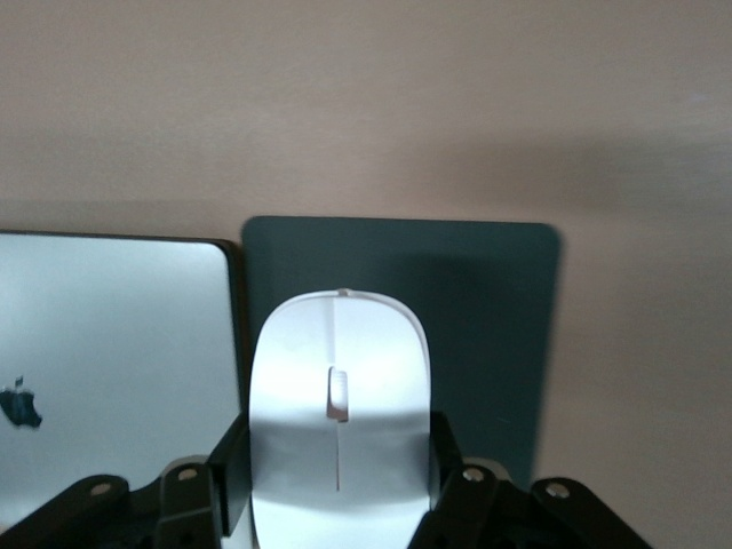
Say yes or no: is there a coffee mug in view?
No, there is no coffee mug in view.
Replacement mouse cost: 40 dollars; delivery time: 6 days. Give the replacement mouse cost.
40 dollars
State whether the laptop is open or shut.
The laptop is shut.
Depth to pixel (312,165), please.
21.9 centimeters
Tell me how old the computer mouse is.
I can't tell the mouse's age from the photo.
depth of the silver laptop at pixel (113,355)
25.5 centimeters
